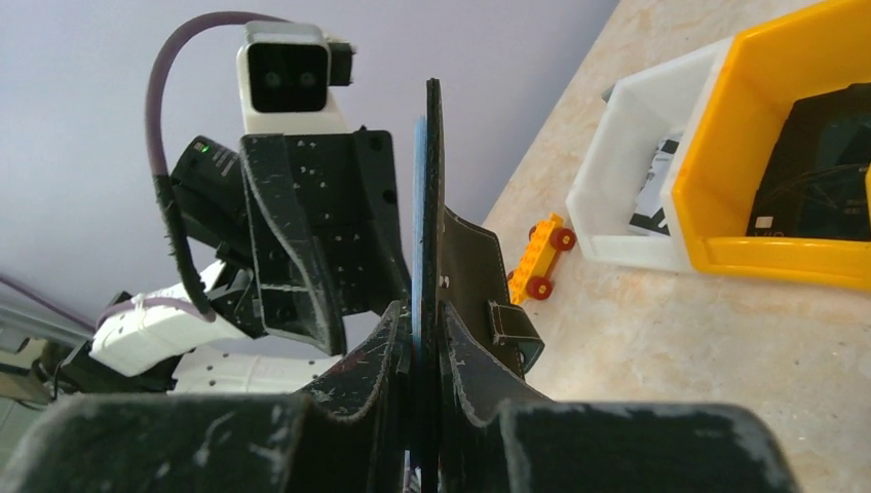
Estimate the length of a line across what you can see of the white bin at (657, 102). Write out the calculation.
Physical span ≈ 18.6 cm
Opposite edges: (625, 265), (658, 65)
Span in the image = sqrt((658 - 625)^2 + (265 - 65)^2) = 203 px
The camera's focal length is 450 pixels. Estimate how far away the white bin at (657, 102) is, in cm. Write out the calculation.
Depth = focal length * physical span / span in the image = 450 * 18.6 / 203 = 41.2 cm
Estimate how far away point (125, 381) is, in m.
0.45
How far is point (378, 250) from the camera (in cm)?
22.6
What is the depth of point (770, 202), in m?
0.33
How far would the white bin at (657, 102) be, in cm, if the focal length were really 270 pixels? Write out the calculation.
Depth = focal length * physical span / span in the image = 270 * 18.6 / 203 = 24.7 cm
